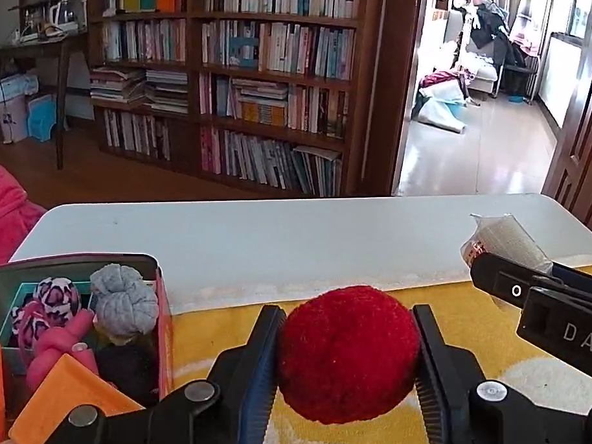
farther one between the bookcase near <230, 70> and the grey yarn ball near <122, 301>: The bookcase.
distance between the grey yarn ball near <122, 301> and the bookcase near <230, 70>: 64.5 inches.
the fuzzy red pom-pom ball near <349, 345> width, estimated: 1.4 inches.
the fuzzy red pom-pom ball near <349, 345> depth from viewpoint: 3.7 inches.
